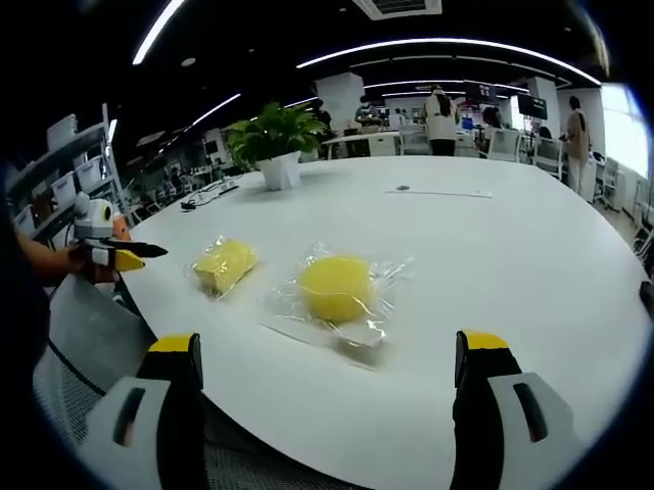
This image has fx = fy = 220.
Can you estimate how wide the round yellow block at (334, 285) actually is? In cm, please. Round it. roughly 8 cm
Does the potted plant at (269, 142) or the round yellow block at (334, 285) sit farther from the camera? the potted plant
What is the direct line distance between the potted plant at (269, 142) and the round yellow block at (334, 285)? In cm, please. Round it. roughly 63 cm
